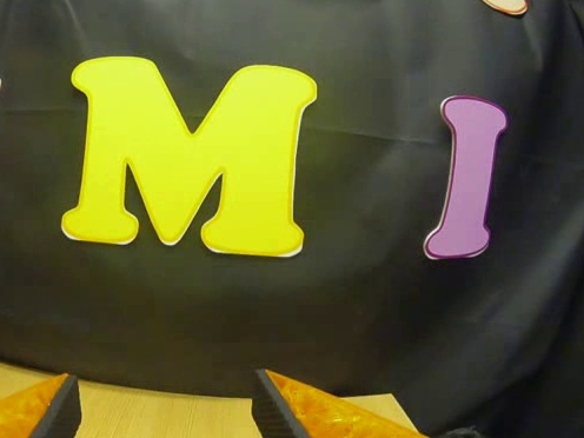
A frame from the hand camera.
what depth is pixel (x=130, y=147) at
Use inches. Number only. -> 21.4
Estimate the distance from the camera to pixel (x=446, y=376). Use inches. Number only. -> 31.7
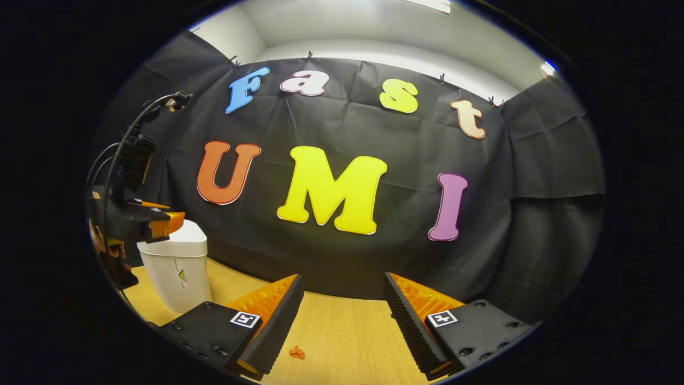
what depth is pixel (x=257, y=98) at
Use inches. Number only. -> 28.3
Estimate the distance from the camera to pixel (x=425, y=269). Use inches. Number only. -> 26.6
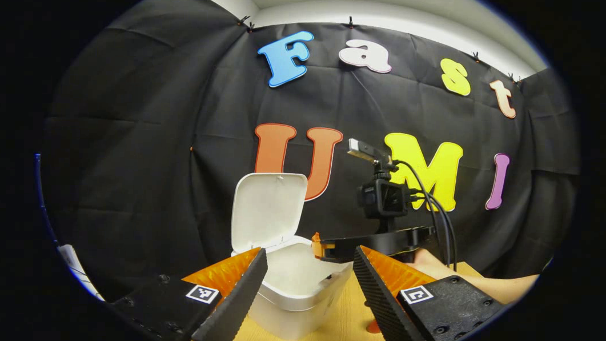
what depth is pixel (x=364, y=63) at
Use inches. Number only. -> 22.7
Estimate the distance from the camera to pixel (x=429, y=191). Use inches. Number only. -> 19.9
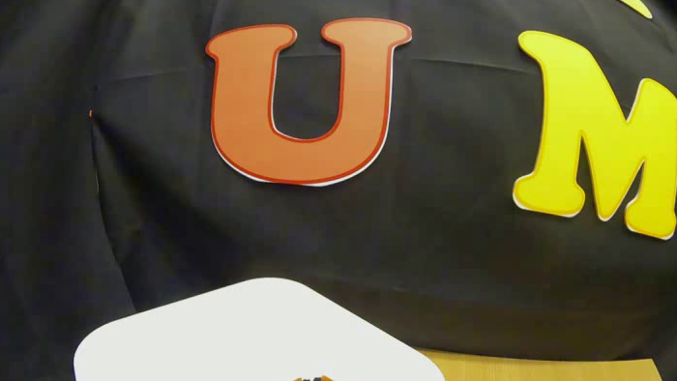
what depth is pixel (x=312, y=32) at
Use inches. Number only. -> 15.5
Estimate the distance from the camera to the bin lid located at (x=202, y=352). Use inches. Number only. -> 6.3
